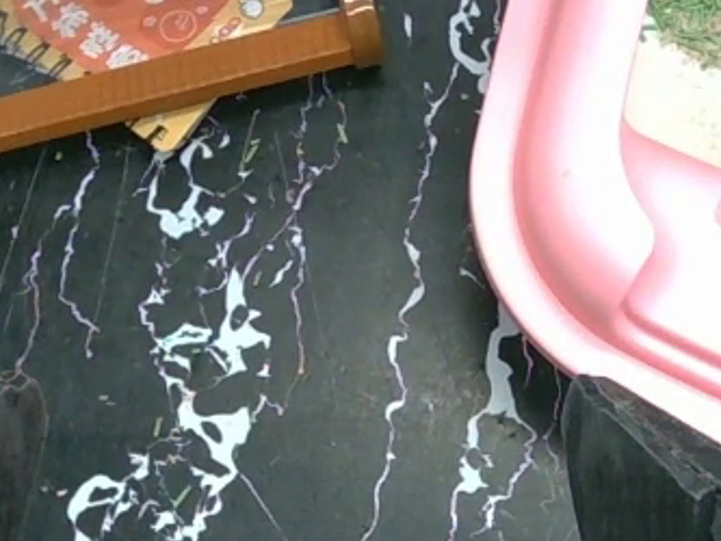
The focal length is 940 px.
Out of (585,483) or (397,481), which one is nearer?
(585,483)

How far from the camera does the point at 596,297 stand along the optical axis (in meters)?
0.245

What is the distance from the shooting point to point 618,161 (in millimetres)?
245

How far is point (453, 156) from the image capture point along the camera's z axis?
1.177 ft

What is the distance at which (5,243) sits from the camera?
36.4 cm

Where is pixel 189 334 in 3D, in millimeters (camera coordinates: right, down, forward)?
(-64, 24, 349)

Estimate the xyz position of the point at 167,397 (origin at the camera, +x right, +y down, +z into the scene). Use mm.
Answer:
(-71, 47, 343)

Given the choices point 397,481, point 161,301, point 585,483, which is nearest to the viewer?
point 585,483

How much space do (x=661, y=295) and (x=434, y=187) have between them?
5.06 inches

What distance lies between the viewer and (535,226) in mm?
254

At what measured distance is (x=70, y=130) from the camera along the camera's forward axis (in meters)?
0.356

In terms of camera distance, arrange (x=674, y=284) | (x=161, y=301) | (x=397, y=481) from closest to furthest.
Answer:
1. (x=674, y=284)
2. (x=397, y=481)
3. (x=161, y=301)

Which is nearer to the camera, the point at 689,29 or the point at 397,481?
the point at 397,481

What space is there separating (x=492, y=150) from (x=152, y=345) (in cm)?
15.3

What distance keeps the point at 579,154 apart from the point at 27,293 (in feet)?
0.721

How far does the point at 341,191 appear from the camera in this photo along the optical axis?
359 millimetres

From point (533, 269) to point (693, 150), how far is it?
12.6cm

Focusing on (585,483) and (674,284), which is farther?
(674,284)

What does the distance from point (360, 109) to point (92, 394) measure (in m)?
0.149

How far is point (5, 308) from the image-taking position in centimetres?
35.7

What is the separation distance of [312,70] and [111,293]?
114 mm

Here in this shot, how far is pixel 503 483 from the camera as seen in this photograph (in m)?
0.326

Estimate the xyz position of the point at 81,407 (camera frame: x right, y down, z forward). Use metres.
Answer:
(-0.103, 0.051, 0.345)
